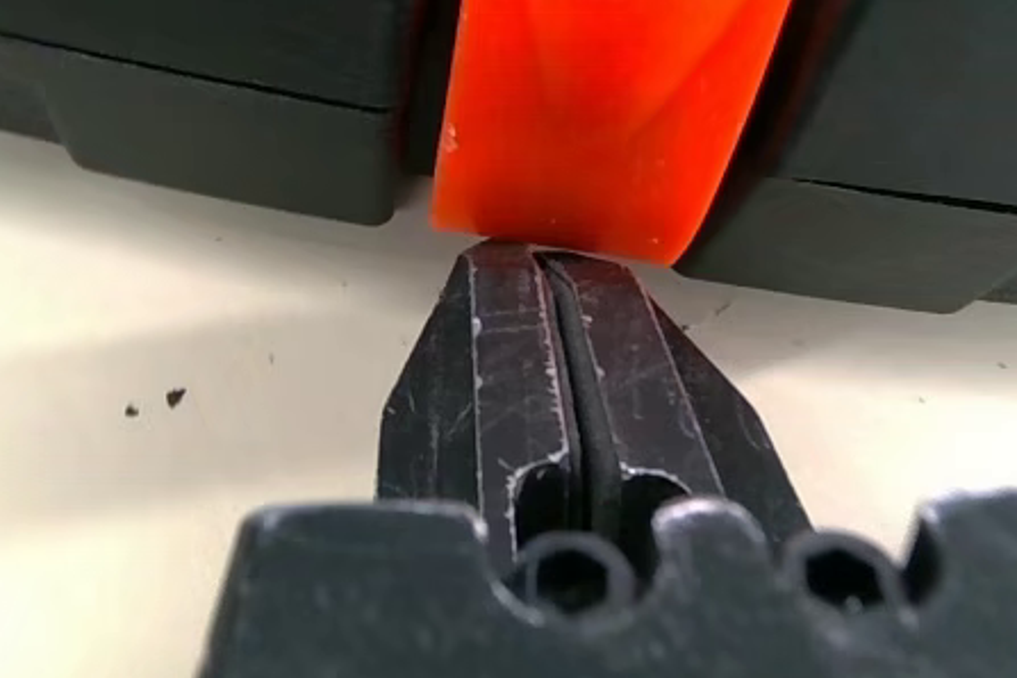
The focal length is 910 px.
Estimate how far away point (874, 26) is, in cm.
7.4
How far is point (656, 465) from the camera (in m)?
0.062
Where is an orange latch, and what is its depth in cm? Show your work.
Pixel: (608, 80)
Edge pixels: (454, 48), (755, 97)
Apparent span = √((755 − 454)² + (97 − 48)²) = 305 px
Real span ≈ 2.6 cm
Distance = focal length × real span / apparent span = 910 × 2.6 / 305 = 7.8 cm
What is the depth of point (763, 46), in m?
0.075
